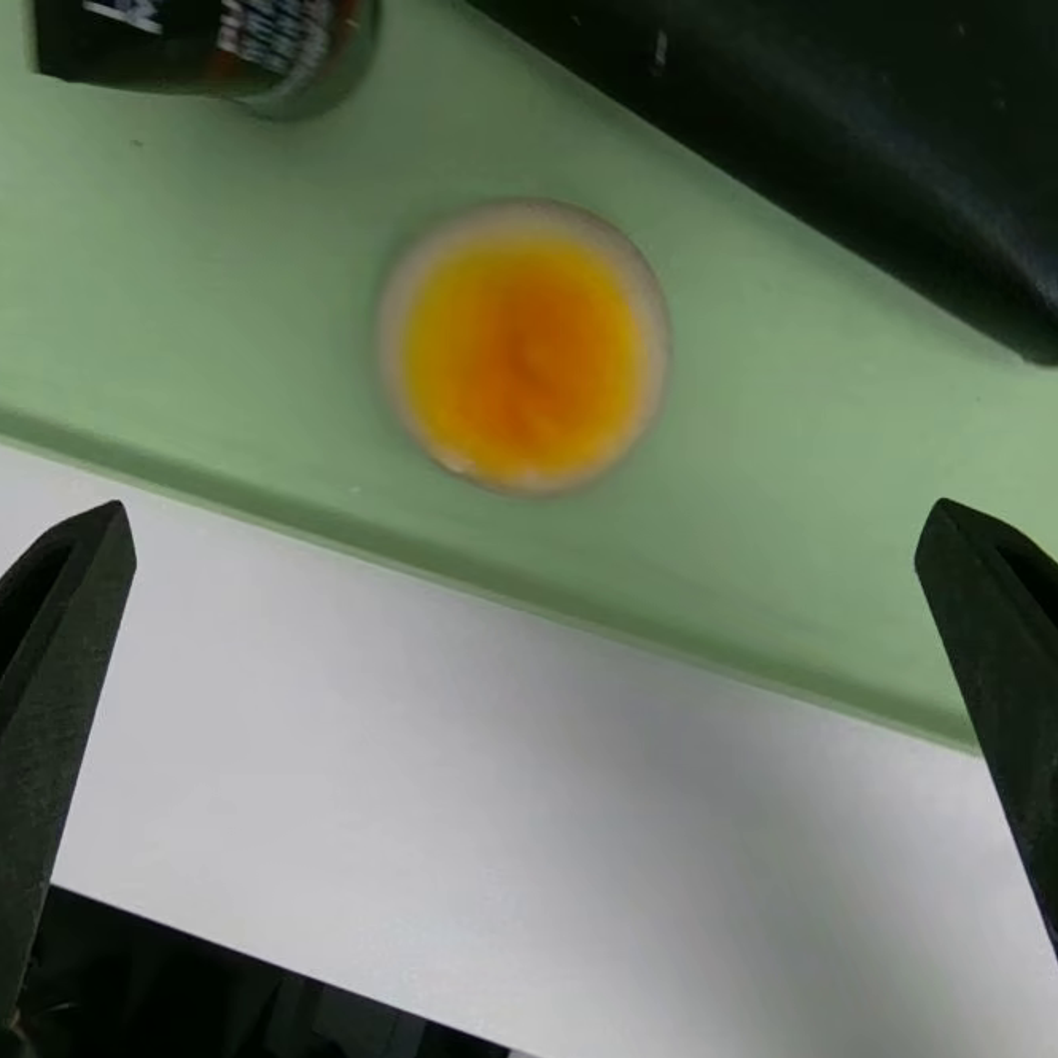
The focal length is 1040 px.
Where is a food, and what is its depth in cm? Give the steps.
Location: (527, 336)
Opposite edges: (524, 201), (524, 492)
Size in the image = 492 - 201 = 291 px
Physical size ≈ 6.8 cm
Depth = focal length · physical size / size in the image = 1040 · 6.8 / 291 = 24.3 cm
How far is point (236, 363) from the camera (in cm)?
28.0
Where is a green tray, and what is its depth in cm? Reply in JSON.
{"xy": [88, 260], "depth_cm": 28.0}
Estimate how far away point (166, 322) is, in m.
0.281
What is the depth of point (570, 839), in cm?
29.9
